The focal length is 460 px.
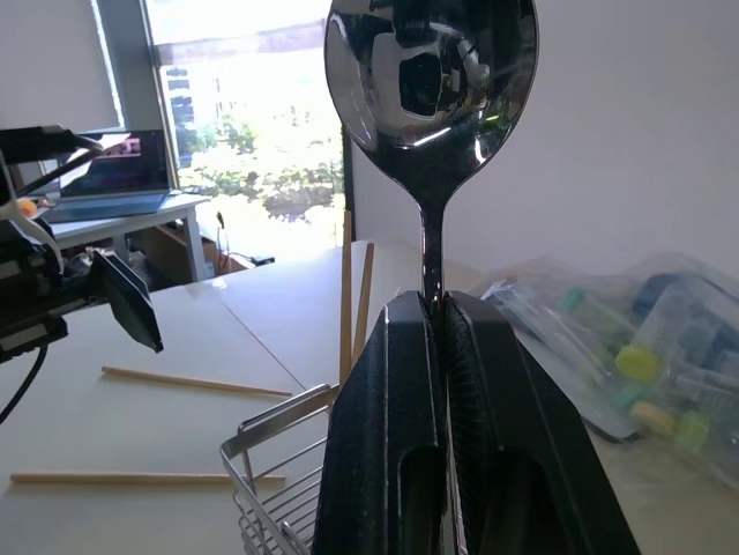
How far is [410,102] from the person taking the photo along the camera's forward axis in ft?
0.359

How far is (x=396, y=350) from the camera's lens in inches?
2.83

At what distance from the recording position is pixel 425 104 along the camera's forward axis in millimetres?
109

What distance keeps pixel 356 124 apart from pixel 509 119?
0.037 metres

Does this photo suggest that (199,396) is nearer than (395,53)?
No

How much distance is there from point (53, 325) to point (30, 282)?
0.028 metres

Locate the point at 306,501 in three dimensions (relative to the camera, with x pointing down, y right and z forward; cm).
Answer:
(16.8, -4.2, 34.2)

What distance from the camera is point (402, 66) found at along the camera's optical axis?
10.8 centimetres

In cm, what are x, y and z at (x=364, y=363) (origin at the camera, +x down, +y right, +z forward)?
(1.4, 0.0, 7.3)

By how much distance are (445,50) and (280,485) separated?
1.174 ft

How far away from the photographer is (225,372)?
53.8 cm

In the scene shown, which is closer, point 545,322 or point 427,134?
point 427,134

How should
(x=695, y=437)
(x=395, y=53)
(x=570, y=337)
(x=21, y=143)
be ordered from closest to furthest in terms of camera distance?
(x=395, y=53)
(x=21, y=143)
(x=695, y=437)
(x=570, y=337)

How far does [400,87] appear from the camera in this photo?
0.109 m

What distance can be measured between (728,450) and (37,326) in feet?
1.556

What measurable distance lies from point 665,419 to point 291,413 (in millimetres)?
319

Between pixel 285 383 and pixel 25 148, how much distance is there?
0.355 meters

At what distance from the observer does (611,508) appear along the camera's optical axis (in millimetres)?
55

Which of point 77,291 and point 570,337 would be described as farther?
point 570,337

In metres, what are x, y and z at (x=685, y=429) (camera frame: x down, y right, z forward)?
(0.123, 0.264, 0.368)

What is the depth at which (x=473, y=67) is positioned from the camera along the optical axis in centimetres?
10.7

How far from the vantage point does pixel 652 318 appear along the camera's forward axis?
0.444m

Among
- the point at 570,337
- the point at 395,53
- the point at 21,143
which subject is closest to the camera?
the point at 395,53
